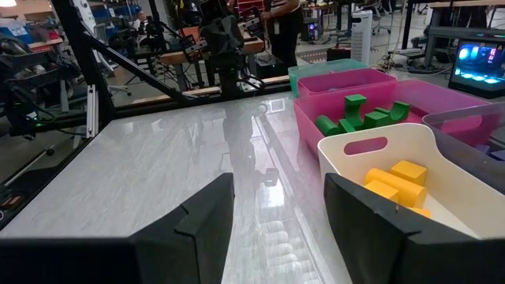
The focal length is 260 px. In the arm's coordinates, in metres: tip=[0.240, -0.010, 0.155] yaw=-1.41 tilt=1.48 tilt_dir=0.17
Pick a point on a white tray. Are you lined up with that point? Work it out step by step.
White tray: pixel (455, 207)
Going straight down, the gripper lands: below the picture
Offset right in the picture ~ 0.191 m
Offset up in the picture ~ 0.124 m
Picture right, in the arm's axes = (cos(yaw), sin(yaw)) = (cos(-1.41), sin(-1.41)) = (0.160, -0.987)
Picture up, in the arm's axes = (-sin(yaw), cos(yaw)) = (0.987, 0.160)
Move = offset right * picture right + offset up * picture up = 0.191 * (0.160, -0.987) + 0.124 * (0.987, 0.160) = (0.153, -0.169) m
New position = tip + move = (0.240, -0.010) + (0.153, -0.169) = (0.393, -0.179) m
Distance to move = sqrt(0.153**2 + (-0.169)**2) = 0.228 m
Lined up (within 0.02 m)? 0.228 >= 0.02, so no
